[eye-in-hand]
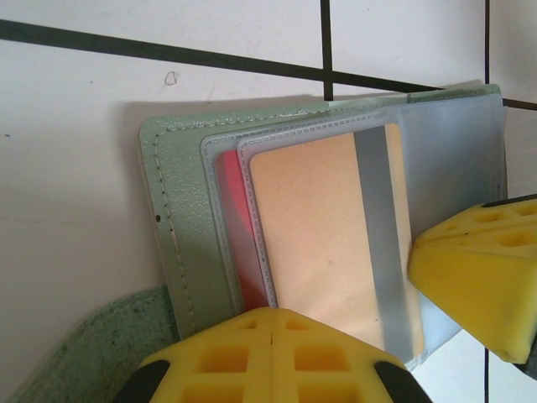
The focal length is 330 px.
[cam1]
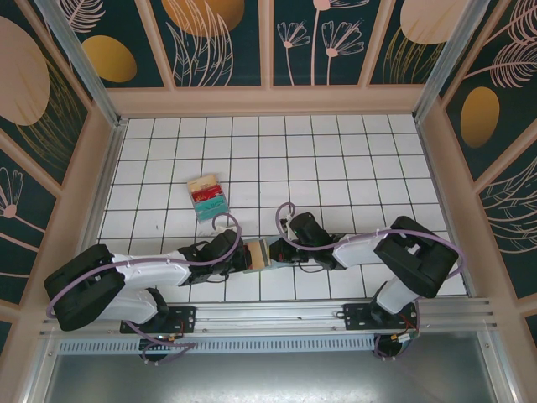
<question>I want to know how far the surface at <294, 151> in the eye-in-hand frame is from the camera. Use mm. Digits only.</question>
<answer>92</answer>
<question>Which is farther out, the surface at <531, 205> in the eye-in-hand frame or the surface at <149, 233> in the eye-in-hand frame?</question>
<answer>surface at <531, 205> in the eye-in-hand frame</answer>
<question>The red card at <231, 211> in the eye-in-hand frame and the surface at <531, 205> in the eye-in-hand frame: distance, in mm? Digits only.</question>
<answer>106</answer>
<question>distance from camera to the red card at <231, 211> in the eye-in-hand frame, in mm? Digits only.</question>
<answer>85</answer>
